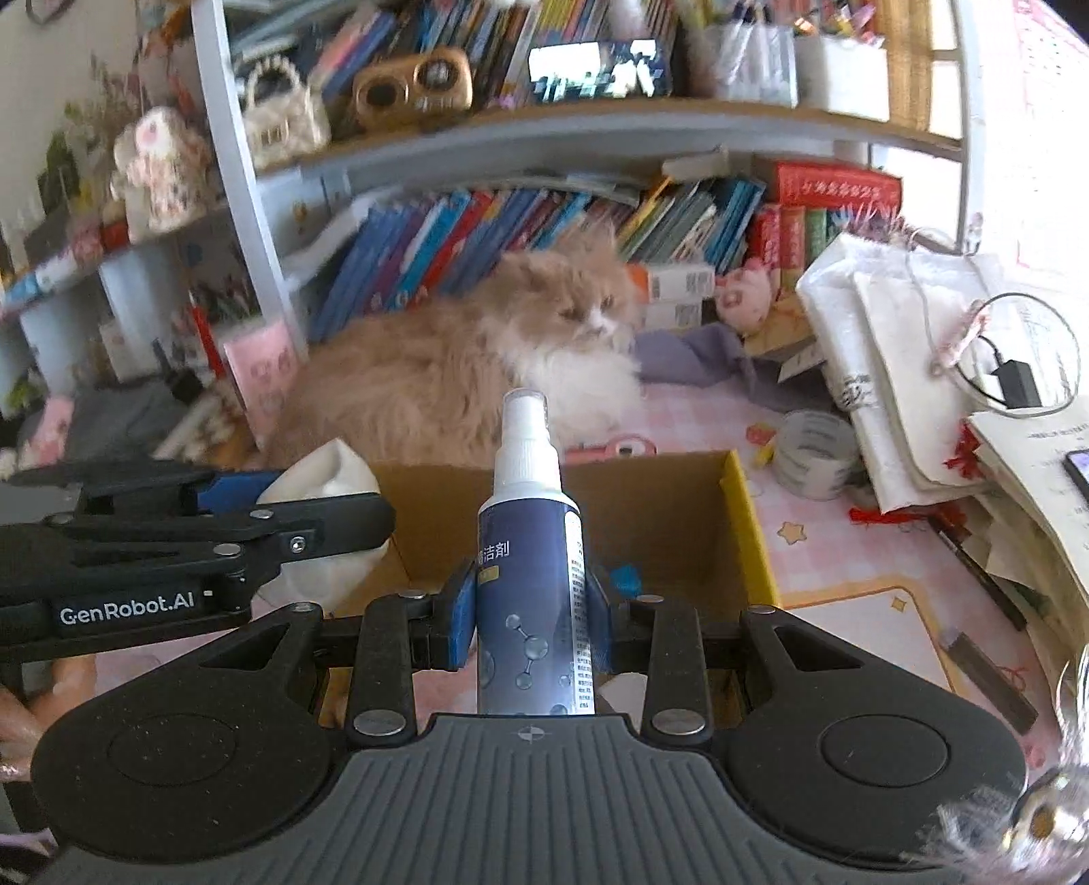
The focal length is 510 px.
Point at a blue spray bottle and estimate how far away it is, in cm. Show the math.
Location: (531, 570)
Endpoints: (478, 553), (582, 550)
Size in the image = √((582 − 478)² + (553 − 550)²) = 104 px
True size ≈ 2.6 cm
Depth = focal length × true size ÷ size in the image = 510 × 2.6 ÷ 104 = 12.8 cm
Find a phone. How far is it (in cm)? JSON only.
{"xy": [606, 69], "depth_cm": 42.8}
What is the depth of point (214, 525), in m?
0.116
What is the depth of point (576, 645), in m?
0.111
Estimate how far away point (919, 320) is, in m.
0.385
